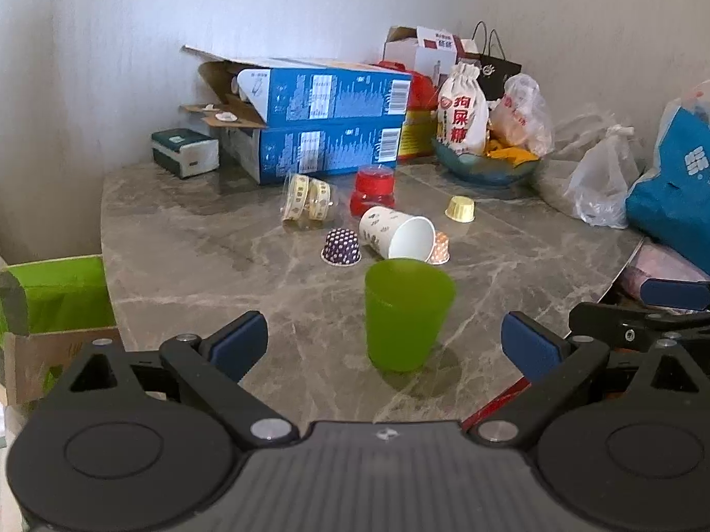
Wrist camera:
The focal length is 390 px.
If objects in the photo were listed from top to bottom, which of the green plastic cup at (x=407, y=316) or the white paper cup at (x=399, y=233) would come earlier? the white paper cup
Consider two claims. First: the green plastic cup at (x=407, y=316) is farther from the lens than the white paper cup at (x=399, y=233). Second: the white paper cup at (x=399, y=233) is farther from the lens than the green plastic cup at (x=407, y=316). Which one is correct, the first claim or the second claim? the second claim
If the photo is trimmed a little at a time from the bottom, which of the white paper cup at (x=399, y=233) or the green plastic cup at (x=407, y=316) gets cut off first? the green plastic cup
